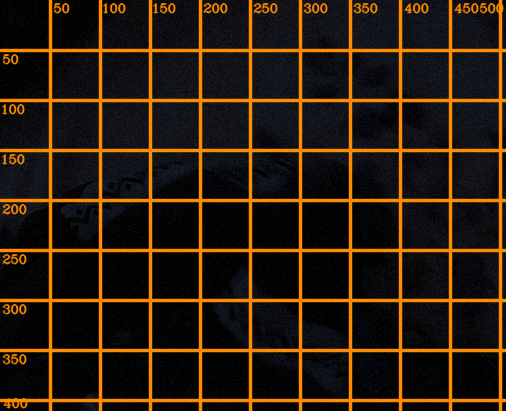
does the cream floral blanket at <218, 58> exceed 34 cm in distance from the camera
Nope
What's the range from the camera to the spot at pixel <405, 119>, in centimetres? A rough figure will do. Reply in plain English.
Looking through the camera, the spot at pixel <405, 119> is about 15 cm away.
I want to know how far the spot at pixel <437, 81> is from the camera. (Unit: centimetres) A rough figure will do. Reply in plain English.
From the lens, the spot at pixel <437, 81> is about 15 cm away.
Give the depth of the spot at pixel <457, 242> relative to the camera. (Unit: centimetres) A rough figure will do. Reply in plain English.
The depth of the spot at pixel <457, 242> is 13 cm.
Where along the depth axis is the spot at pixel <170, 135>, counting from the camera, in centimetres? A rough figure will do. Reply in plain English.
The camera's distance to the spot at pixel <170, 135> comes out to 18 cm.
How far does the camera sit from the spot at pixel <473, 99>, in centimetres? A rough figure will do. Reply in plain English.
From the look of it, the spot at pixel <473, 99> is 14 cm from the camera.
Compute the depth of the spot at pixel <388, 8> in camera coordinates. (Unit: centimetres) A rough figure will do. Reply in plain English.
The camera's distance to the spot at pixel <388, 8> comes out to 17 cm.
